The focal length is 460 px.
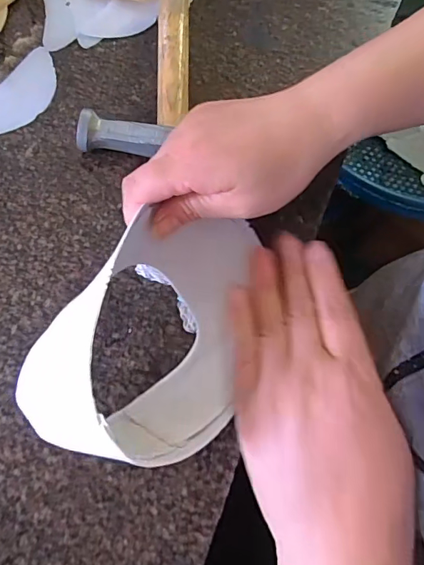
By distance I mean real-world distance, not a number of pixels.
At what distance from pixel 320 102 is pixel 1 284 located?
8.63 inches

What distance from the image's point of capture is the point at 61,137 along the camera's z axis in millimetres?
311

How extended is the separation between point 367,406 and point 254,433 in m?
0.056

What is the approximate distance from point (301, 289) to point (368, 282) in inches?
5.08

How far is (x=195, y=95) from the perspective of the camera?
0.333 m

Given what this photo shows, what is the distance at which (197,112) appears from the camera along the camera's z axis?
257 mm

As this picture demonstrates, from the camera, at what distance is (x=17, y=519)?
25.9 cm

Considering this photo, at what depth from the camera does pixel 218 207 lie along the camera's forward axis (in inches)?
10.20

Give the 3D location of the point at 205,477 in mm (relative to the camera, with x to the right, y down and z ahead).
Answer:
(-6, 89, 273)

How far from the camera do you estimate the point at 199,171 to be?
0.775ft

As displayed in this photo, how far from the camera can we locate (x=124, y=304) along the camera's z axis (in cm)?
28.9

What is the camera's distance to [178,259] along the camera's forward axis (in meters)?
0.282

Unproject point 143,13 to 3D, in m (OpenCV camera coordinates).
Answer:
(-0.059, -0.235, 0.344)

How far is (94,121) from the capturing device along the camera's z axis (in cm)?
28.8

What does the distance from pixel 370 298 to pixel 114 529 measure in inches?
8.91

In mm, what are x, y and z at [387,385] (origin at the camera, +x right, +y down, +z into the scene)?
(95, 47, 290)
